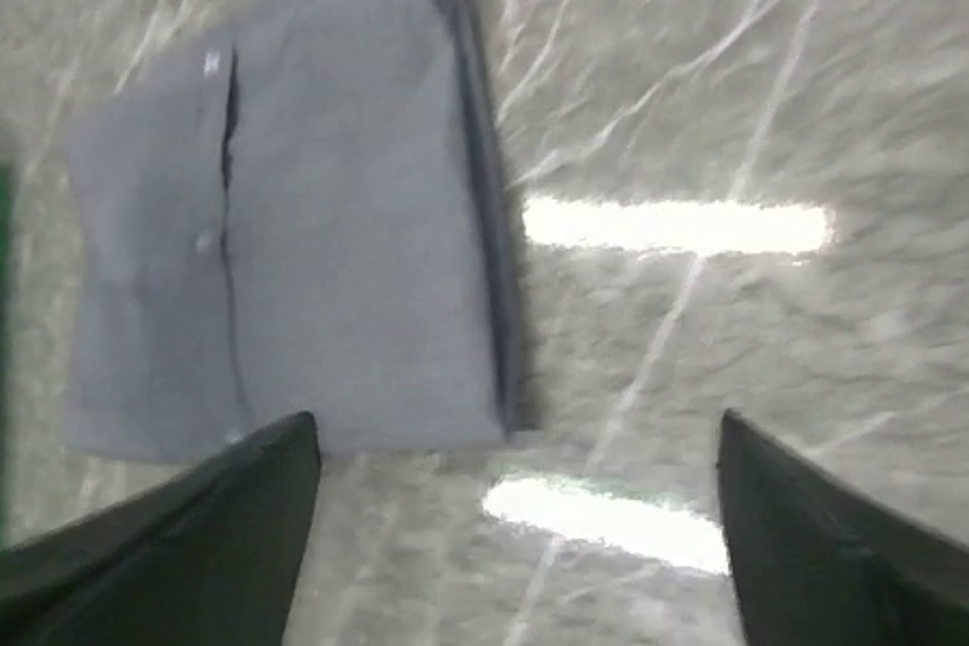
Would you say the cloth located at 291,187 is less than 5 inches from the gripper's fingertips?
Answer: No.
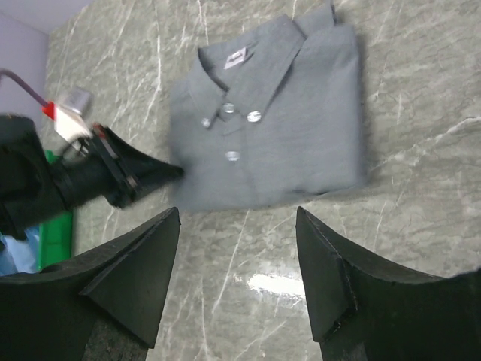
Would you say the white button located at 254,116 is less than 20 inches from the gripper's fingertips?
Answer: Yes.
